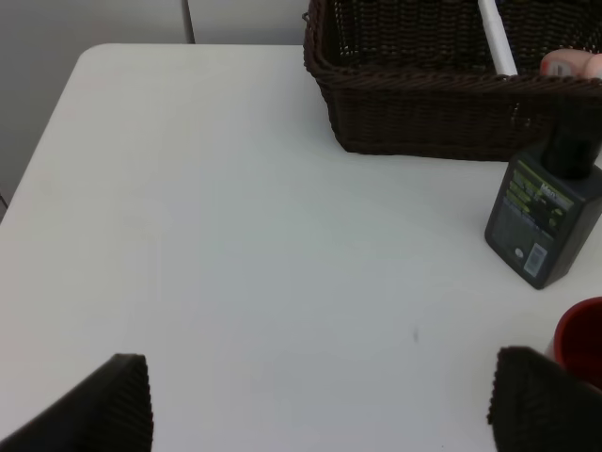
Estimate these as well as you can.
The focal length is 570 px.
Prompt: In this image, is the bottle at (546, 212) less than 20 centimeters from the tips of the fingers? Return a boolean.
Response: false

